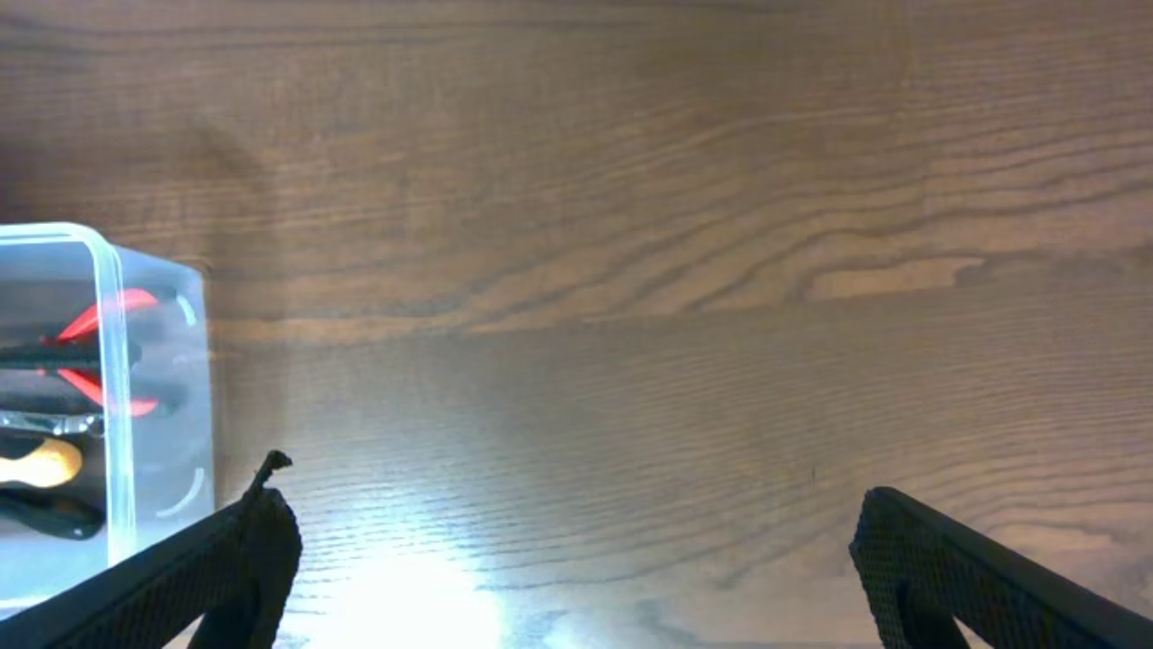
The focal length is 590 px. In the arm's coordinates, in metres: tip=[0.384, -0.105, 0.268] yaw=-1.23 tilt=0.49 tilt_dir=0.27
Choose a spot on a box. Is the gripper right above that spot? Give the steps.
Box: pixel (54, 246)
Where the gripper would land: (555, 403)
Error right in the picture ~ -0.242 m
Error up in the picture ~ 0.080 m
Picture right, in the arm's axes = (cos(yaw), sin(yaw)) = (cos(-1.23), sin(-1.23)) = (0.334, -0.942)
Picture up, in the arm's axes = (-sin(yaw), cos(yaw)) = (0.942, 0.334)
Move = error right * picture right + error up * picture up = -0.242 * (0.334, -0.942) + 0.080 * (0.942, 0.334) = (-0.005, 0.255) m
Target = tip + move = (0.384, -0.105) + (-0.005, 0.255) = (0.379, 0.150) m
Distance to move = sqrt((-0.005)**2 + 0.255**2) = 0.255 m
Lined up (within 0.02 m)? 0.255 >= 0.02, so no
